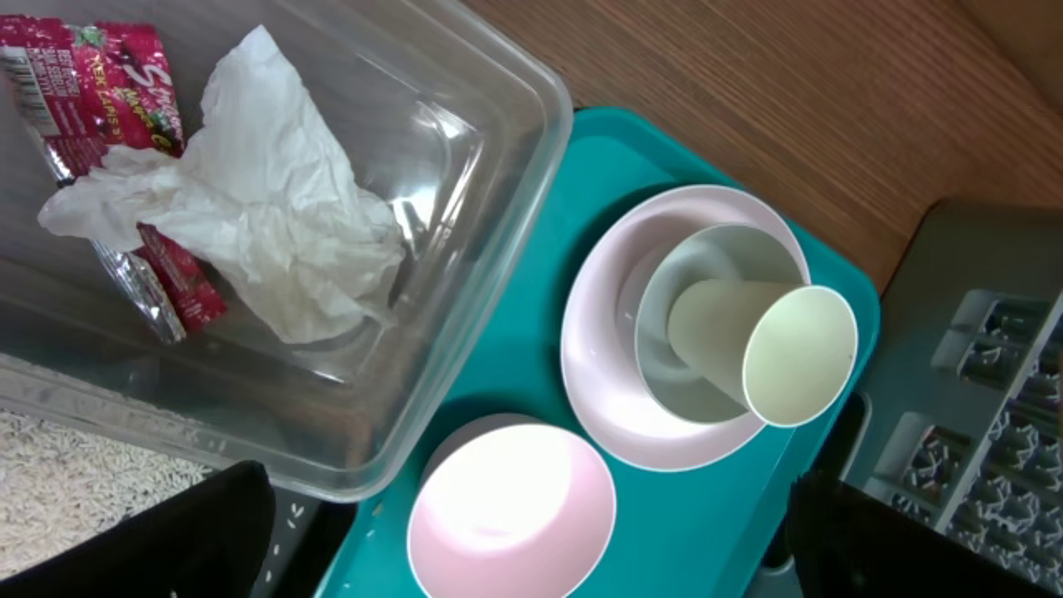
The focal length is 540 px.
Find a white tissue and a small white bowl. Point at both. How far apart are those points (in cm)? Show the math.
White tissue: pixel (259, 201), depth ≈ 24.1 cm
Small white bowl: pixel (515, 505), depth ≈ 33.9 cm
Gap in the image plane ≈ 20.6 cm
Depth gap = 33.9 - 24.1 = 9.8 cm
Total distance = √(gap in the image plane² + depth gap²) = √(20.6² + 9.8²) = 22.8 cm
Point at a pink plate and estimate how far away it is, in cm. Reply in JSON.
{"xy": [658, 442], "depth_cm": 36.4}
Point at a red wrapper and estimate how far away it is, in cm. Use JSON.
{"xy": [87, 72], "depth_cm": 22.0}
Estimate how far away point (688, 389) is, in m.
0.346
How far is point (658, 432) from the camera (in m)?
0.365
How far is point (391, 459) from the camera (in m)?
0.211
